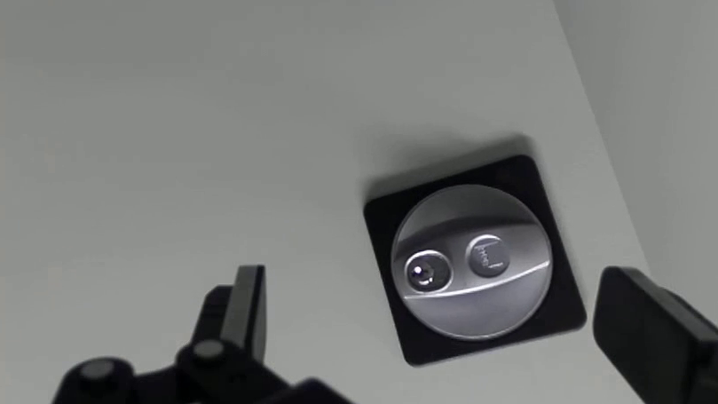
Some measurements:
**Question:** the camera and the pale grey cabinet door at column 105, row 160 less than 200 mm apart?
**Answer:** no

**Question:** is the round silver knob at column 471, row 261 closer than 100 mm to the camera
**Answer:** no

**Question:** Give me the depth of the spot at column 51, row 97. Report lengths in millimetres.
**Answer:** 328

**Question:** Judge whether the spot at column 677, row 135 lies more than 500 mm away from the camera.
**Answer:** no

